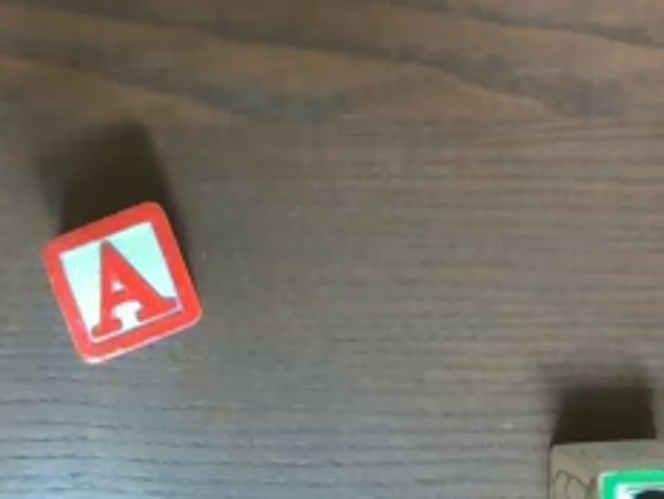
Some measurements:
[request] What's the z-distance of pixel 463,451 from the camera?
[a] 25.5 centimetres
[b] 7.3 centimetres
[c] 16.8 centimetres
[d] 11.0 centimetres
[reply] a
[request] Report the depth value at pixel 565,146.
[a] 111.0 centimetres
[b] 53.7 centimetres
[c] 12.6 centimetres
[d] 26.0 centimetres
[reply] d
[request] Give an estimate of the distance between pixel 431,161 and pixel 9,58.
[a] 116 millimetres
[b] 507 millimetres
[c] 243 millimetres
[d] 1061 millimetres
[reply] a
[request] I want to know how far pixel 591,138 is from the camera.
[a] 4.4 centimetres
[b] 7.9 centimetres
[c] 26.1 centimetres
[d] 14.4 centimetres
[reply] c
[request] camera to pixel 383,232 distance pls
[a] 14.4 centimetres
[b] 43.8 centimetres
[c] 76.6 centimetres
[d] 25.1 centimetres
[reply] d
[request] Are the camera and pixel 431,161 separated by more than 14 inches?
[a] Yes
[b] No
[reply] b
